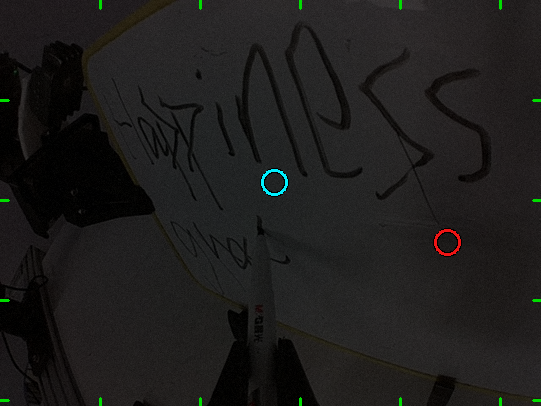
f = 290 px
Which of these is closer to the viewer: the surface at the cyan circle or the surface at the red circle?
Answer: The surface at the red circle
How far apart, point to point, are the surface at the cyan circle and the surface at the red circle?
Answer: Around 6.7 centimeters
